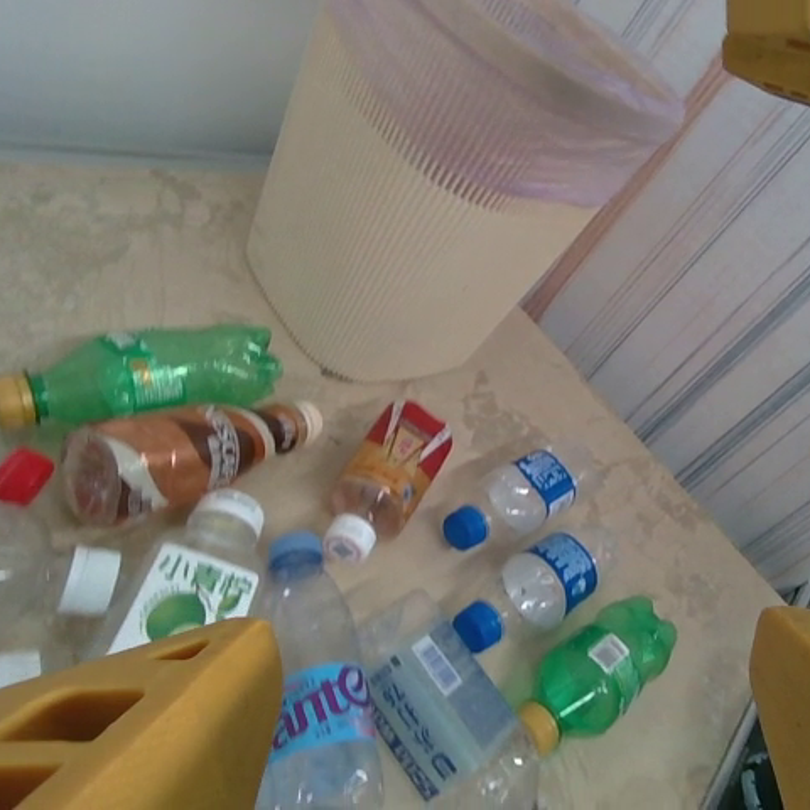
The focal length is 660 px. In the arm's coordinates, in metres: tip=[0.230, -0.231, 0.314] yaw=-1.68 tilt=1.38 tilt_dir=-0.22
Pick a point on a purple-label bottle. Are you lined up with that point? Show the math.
Purple-label bottle: at (319, 716)
Going straight down, the gripper lands: below the image
Offset right in the image ≈ 0.040 m
Offset up in the image ≈ 0.092 m
Image right, in the arm's axes = (cos(yaw), sin(yaw)) = (cos(-1.68), sin(-1.68)) = (-0.109, -0.994)
Image up, in the arm's axes = (-sin(yaw), cos(yaw)) = (0.994, -0.109)
Move = offset right × image right + offset up × image up = 0.040 × (-0.109, -0.994) + 0.092 × (0.994, -0.109) = (0.087, -0.050) m
Goal = tip + move = (0.230, -0.231) + (0.087, -0.050) = (0.317, -0.281) m
Length of the move = √(0.087² + (-0.050)²) = 0.100 m
Lined up (within 0.02 m)? 0.100 ≥ 0.02, so no
